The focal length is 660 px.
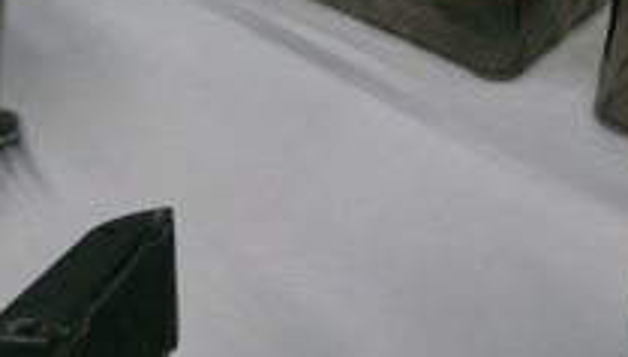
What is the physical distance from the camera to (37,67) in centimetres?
27.9

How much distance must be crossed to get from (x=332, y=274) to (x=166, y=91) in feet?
0.370

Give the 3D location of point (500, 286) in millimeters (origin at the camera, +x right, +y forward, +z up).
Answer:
(49, 167, -28)

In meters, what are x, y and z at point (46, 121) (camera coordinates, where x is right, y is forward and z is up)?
(-0.100, 0.250, 0.021)

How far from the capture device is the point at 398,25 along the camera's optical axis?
0.249m

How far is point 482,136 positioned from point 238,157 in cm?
8.0

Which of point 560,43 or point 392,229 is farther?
point 560,43

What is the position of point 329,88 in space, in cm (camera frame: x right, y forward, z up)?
(0.6, 23.8, 3.3)

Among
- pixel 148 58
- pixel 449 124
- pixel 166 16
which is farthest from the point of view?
pixel 166 16

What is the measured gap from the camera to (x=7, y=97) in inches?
10.47

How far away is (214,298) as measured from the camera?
0.586 feet

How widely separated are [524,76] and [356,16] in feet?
0.244

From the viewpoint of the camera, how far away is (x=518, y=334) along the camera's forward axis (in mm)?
157

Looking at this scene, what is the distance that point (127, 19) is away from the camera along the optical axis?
0.975 feet

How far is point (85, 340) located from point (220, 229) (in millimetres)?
131

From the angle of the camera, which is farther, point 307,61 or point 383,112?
point 307,61

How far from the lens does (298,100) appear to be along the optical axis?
23.6 cm

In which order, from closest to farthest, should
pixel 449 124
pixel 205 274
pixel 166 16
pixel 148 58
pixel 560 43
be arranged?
pixel 205 274 → pixel 449 124 → pixel 560 43 → pixel 148 58 → pixel 166 16

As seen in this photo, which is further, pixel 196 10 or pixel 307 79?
pixel 196 10

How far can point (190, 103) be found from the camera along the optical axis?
24.5 cm

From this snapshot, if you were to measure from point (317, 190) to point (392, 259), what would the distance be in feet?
0.119

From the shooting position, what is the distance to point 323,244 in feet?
0.612

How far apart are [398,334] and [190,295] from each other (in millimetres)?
59
